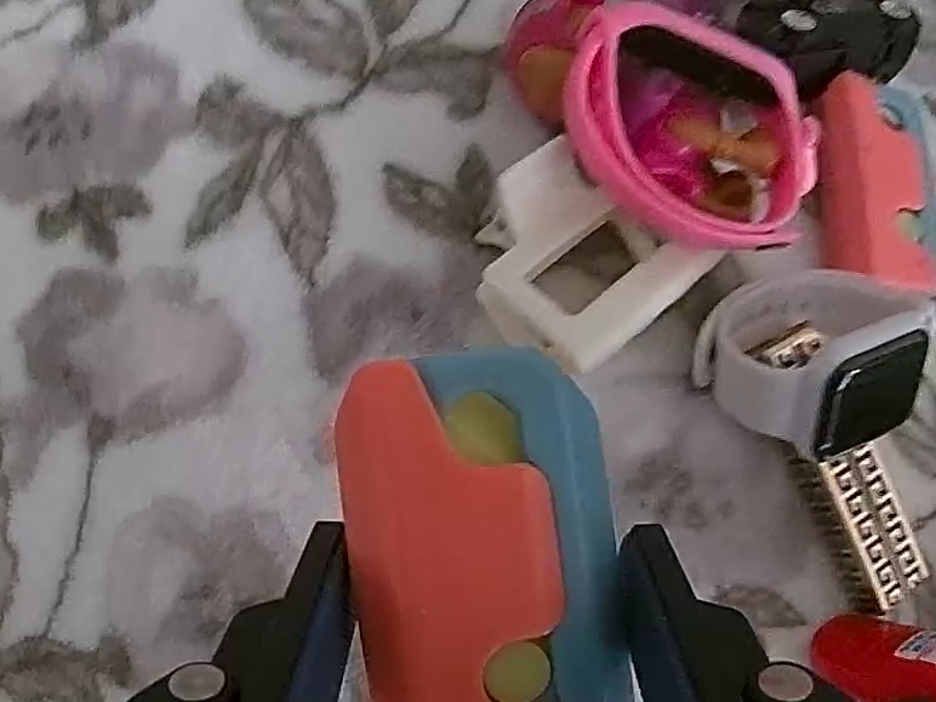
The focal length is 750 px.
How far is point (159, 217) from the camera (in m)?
0.18
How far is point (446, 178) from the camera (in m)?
0.19
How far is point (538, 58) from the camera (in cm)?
17.2
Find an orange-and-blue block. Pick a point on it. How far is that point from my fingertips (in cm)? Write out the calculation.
Where the fingertips would meet: at (480, 547), depth ≈ 13.1 cm
Orange-and-blue block: at (474, 576), depth ≈ 10.1 cm
Forward = object depth - fingertip depth = 10.1 - 13.1 = -3.0 cm
Right of the fingertips ≈ -0.1 cm
Down from the fingertips ≈ -0.4 cm
Straight-line distance = √(forward² + right² + down²) = √((-3.0)² + (-0.1)² + (-0.4)²) = 3.0 cm
